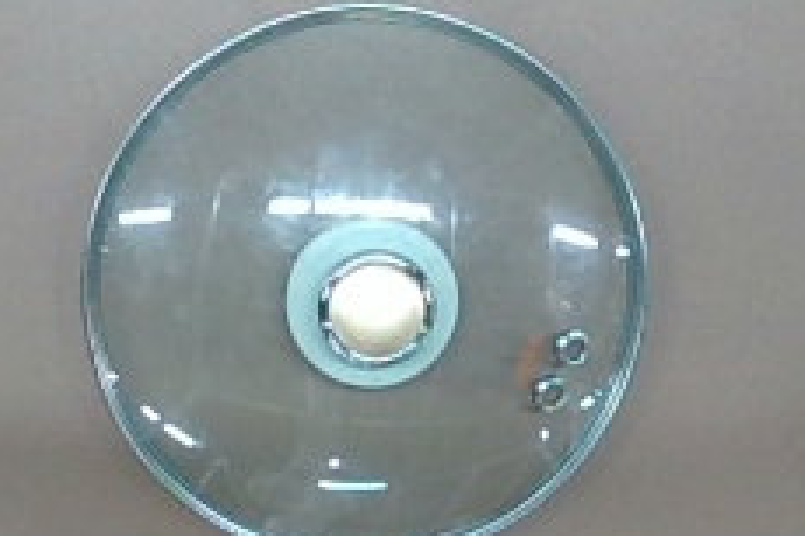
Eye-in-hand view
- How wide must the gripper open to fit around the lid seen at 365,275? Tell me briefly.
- Looks like 23.8 cm.
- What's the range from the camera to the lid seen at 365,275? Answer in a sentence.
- It's 54.3 cm away.
